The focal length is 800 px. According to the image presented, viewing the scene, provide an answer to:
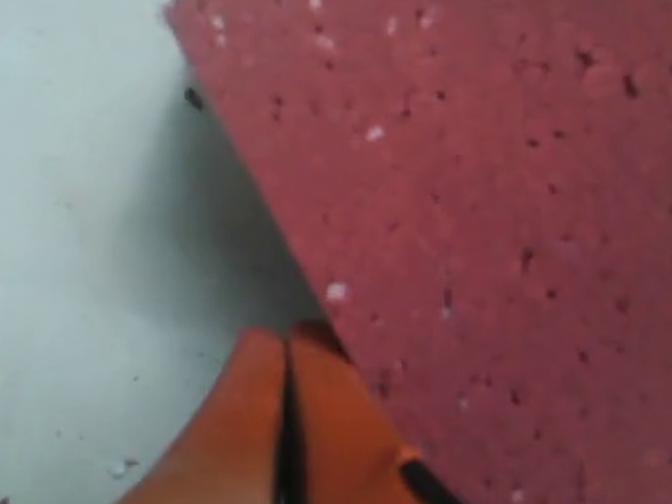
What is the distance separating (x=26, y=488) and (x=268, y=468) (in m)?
0.102

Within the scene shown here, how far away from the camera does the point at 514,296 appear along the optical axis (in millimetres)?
109

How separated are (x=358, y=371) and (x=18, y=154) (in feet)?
0.273

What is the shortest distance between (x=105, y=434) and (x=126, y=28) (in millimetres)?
80

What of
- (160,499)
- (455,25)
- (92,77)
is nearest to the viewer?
(160,499)

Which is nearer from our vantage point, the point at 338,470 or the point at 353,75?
the point at 338,470

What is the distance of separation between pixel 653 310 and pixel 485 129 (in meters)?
0.033

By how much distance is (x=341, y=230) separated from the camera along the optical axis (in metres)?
0.106

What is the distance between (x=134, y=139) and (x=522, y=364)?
0.081 metres

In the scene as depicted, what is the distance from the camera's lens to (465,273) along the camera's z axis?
108 millimetres

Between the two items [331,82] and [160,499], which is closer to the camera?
[160,499]

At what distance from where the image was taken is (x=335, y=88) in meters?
0.103

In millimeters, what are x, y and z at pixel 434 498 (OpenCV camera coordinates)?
(9, 22, 78)

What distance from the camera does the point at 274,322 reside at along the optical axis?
15.8 centimetres

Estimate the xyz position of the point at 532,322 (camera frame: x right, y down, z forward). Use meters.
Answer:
(0.026, 0.009, 0.110)

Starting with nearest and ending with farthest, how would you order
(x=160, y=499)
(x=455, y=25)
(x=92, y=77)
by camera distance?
(x=160, y=499)
(x=455, y=25)
(x=92, y=77)

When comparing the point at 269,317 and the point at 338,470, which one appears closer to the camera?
the point at 338,470

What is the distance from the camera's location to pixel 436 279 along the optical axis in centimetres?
10.8

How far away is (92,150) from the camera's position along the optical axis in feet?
0.488

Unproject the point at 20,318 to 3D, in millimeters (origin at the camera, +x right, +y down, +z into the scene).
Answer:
(-61, 13, 156)

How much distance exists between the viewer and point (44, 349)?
158mm

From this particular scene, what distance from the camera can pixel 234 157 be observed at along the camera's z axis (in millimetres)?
151

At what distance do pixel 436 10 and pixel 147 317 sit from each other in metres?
0.086
